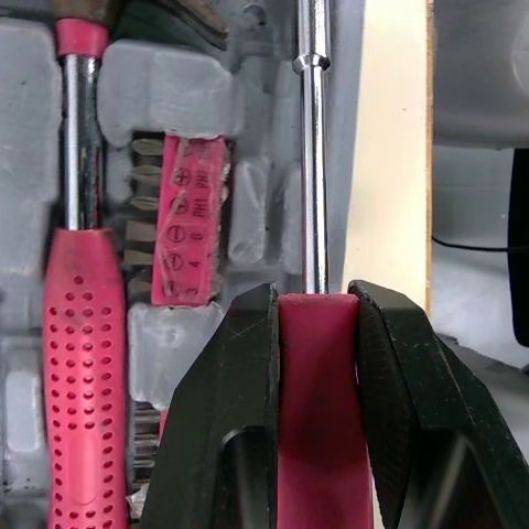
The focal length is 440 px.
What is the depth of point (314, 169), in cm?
10.5
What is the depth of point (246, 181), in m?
0.12
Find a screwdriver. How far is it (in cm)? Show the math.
Location: (83, 302)
Edges: (47, 265), (118, 264)
Size in pixels = sqrt((118 - 47)**2 + (265 - 264)**2) = 71 px
Actual size ~ 1.8 cm
Distance = focal length * actual size / size in pixels = 440 * 1.8 / 71 = 11.2 cm
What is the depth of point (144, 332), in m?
0.12
